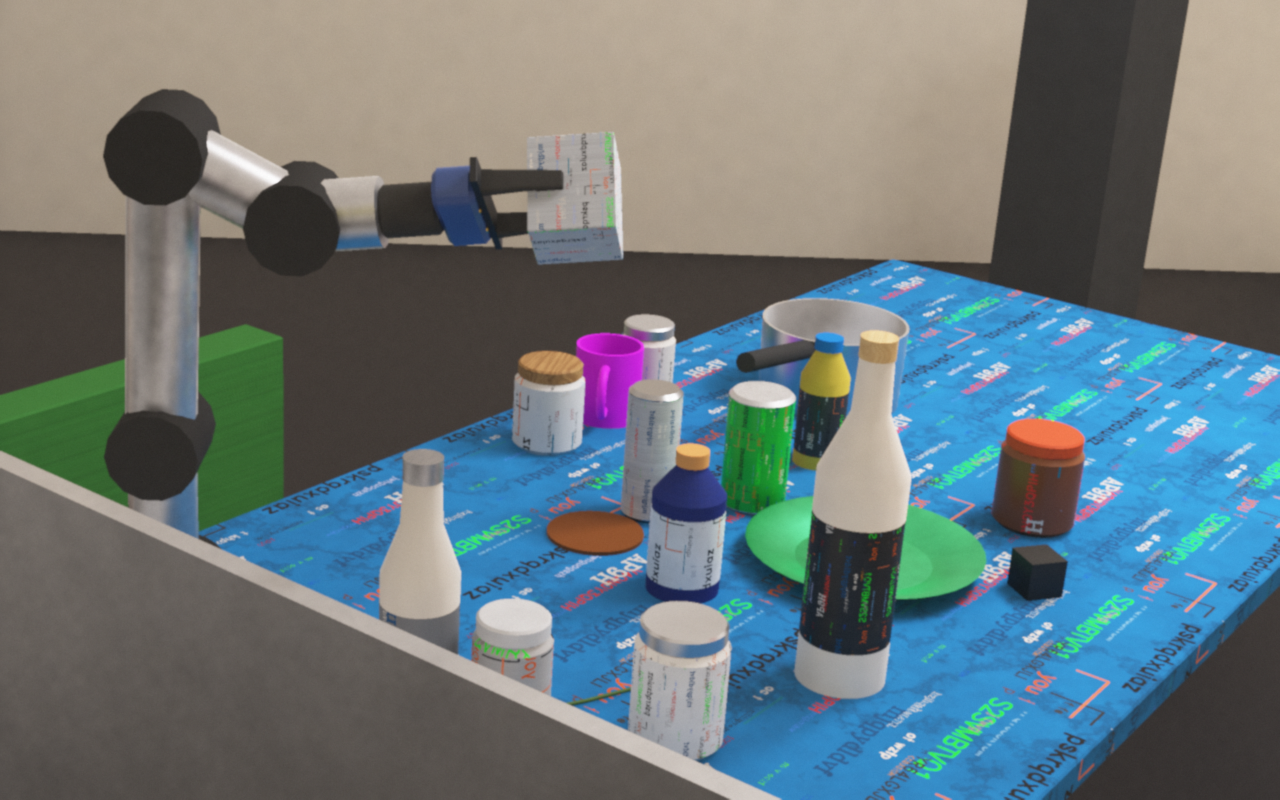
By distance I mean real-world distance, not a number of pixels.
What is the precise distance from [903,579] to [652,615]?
0.397 m

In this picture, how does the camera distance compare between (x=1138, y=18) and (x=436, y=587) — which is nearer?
(x=436, y=587)

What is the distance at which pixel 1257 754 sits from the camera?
297.3 cm

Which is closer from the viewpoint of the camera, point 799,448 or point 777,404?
point 777,404

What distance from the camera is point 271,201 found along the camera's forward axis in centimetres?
146.9

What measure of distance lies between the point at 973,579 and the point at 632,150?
3.753m

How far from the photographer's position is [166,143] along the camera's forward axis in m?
1.431

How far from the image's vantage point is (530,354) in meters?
1.964

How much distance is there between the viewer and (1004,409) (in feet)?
7.140

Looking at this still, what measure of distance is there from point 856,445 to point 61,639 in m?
0.642

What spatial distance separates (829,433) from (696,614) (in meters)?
0.578

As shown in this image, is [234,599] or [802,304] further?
[802,304]

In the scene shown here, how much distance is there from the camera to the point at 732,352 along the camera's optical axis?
2.303 meters

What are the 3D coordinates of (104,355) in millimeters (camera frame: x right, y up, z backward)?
(-1256, 104, -4328)

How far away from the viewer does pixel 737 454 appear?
182.3 cm

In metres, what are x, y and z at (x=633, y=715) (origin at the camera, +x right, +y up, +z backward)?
(-0.005, -0.241, -1.409)

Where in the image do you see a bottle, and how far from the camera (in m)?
[686,530], 1.625 m

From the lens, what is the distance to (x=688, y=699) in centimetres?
137.9
